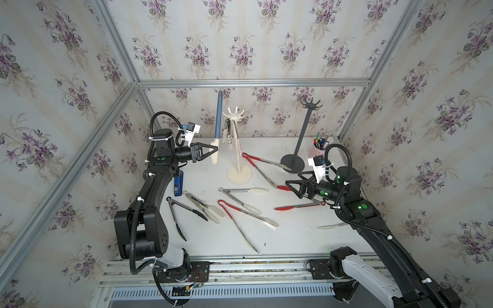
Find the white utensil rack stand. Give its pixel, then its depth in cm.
(238, 175), 104.4 cm
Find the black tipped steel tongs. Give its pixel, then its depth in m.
(172, 201), 0.932 m
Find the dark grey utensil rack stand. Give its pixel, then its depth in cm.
(294, 163), 109.1 cm
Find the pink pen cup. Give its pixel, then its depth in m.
(320, 143), 1.044 m
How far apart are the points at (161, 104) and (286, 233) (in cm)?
96.3
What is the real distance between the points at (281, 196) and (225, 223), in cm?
31.3
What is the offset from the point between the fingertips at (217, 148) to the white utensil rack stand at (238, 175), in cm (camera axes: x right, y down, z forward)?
7.1, 13.8, 29.8
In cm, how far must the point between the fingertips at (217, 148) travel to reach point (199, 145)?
7.5
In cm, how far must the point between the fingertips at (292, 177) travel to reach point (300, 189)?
8.7
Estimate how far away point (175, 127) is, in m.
1.210
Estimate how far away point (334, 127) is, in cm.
124.2
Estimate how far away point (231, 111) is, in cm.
76.8
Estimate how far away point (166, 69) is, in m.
0.932
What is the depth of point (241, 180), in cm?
103.2
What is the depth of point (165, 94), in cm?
103.3
